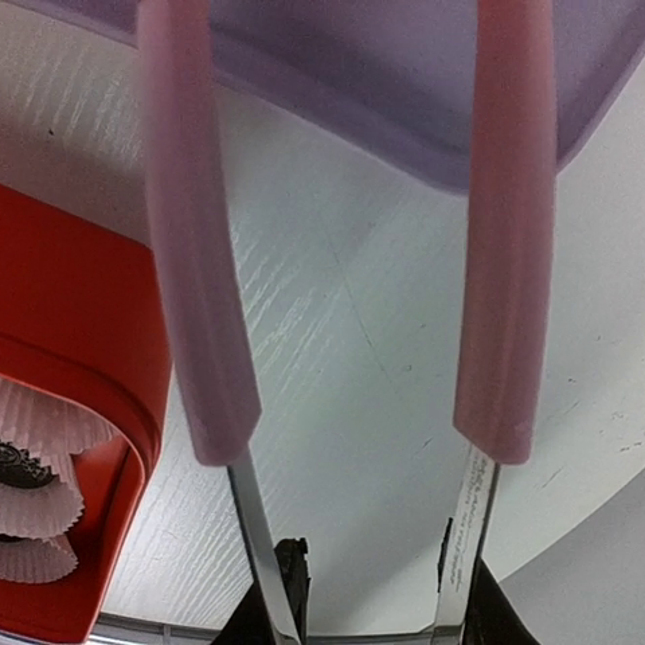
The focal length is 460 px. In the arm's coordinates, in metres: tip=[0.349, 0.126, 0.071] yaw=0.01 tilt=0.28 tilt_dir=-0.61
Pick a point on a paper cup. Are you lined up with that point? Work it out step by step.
Paper cup: pixel (43, 423)
Going straight down, the gripper lands at: (317, 356)
Offset right in the image ≈ -0.090 m
Offset up in the image ≈ 0.007 m (measured parallel to the ground, though from here the point appears below the landing spot)
Image right, in the arm's axes = (cos(yaw), sin(yaw)) = (cos(0.01), sin(0.01)) = (1.000, 0.010)
Image up, in the arm's axes = (-sin(yaw), cos(yaw)) = (-0.010, 1.000)
Move = offset right · image right + offset up · image up = -0.090 · (1.000, 0.010) + 0.007 · (-0.010, 1.000) = (-0.090, 0.006) m
Target = tip + move = (0.349, 0.126) + (-0.090, 0.006) = (0.259, 0.132) m
Distance to move = √((-0.090)² + 0.006²) = 0.090 m
Lined up (within 0.02 m)? 0.090 ≥ 0.02, so no
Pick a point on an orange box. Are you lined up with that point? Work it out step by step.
Orange box: pixel (58, 309)
Going straight down, the gripper lands at: (317, 356)
Offset right in the image ≈ -0.054 m
Offset up in the image ≈ 0.055 m
Image right, in the arm's axes = (cos(yaw), sin(yaw)) = (cos(0.01), sin(0.01)) = (1.000, 0.010)
Image up, in the arm's axes = (-sin(yaw), cos(yaw)) = (-0.010, 1.000)
Move = offset right · image right + offset up · image up = -0.054 · (1.000, 0.010) + 0.055 · (-0.010, 1.000) = (-0.055, 0.054) m
Target = tip + move = (0.349, 0.126) + (-0.055, 0.054) = (0.294, 0.180) m
Distance to move = √((-0.055)² + 0.054²) = 0.077 m
Lined up (within 0.02 m)? 0.077 ≥ 0.02, so no
